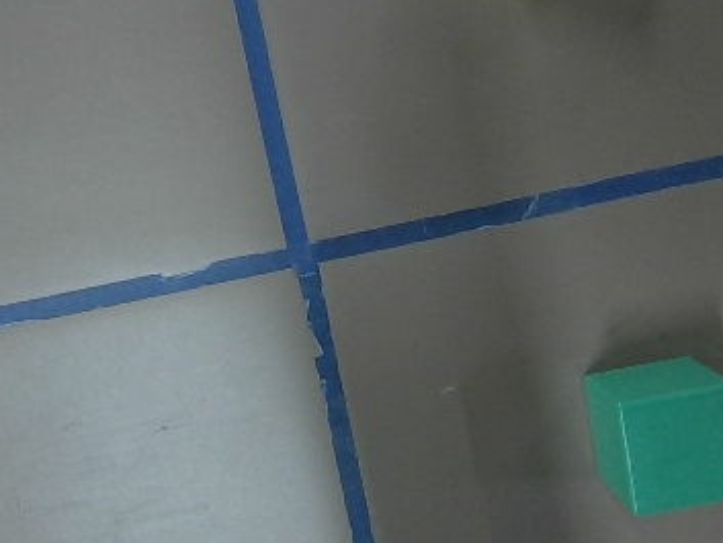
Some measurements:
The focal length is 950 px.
does the spot at (511, 113) sit further than 200mm away from the lens
Reply YES or NO. -> YES.
What depth does the camera see the spot at (455, 449) at, in mm? A rough figure will do. -> 436mm.
How far back from the lens is the spot at (338, 218), in mm? A rough figure will do. -> 417mm.
In this picture, how far from the camera is the spot at (369, 230), in mm? A rough figure will do. -> 419mm.
I want to know how far the spot at (611, 246) is from the camera. [mm] A rough figure will do. -> 426mm.
For this image, is the spot at (279, 513) less than 800mm away from the camera? Reply YES or NO. -> YES.
Taking depth into account, what's the distance between the spot at (455, 449) and the spot at (511, 113), in mm? A rough figure will do. -> 153mm.
Report the depth value at the spot at (681, 484). [mm] A rough figure will do. -> 393mm.
